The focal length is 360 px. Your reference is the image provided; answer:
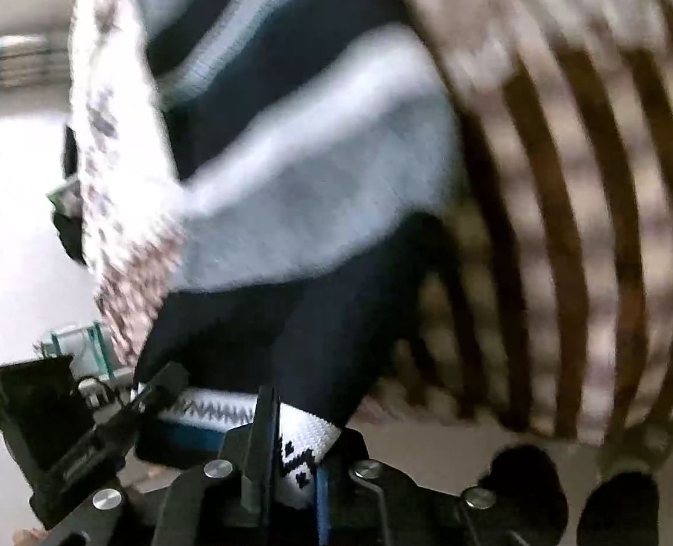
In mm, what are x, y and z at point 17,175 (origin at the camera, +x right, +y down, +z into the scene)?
(-1680, -587, 1333)

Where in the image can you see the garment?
(295, 159)

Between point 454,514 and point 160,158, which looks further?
point 160,158

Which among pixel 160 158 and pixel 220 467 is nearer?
pixel 220 467

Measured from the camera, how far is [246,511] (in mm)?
62

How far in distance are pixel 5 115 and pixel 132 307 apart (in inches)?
73.83

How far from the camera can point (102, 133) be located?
0.595 m

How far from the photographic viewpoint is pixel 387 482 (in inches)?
2.81

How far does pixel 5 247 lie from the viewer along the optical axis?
1302mm

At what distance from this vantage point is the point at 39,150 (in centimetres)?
142.2

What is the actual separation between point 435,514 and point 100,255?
0.906 meters

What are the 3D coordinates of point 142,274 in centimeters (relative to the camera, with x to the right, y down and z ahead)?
(-29.8, -0.2, 50.5)

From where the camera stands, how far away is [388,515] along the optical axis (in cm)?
6.0

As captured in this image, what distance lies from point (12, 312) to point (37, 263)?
1.003 ft

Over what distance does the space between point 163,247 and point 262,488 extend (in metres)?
0.413

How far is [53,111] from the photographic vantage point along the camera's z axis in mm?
1468

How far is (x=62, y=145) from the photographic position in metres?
1.526

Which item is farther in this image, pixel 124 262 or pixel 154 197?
pixel 124 262
